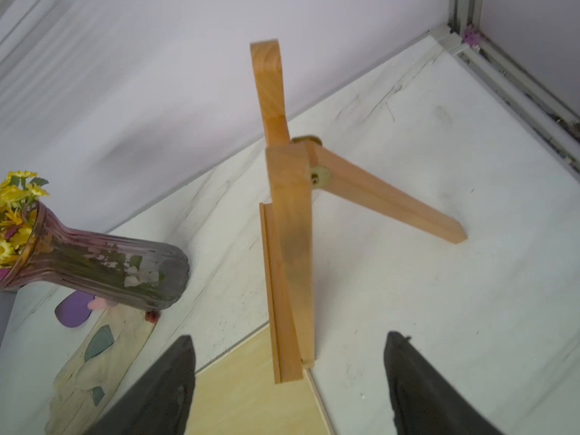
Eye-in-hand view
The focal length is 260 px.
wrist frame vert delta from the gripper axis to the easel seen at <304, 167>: 5.9 cm up.
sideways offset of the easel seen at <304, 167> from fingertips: 0.5 cm to the right.
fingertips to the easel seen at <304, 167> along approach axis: 2.0 cm.
